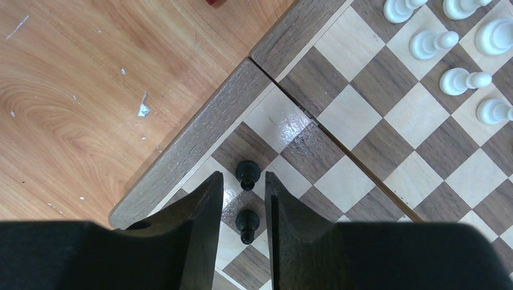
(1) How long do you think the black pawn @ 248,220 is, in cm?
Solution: 2.1
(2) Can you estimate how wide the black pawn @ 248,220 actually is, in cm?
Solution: 1.3
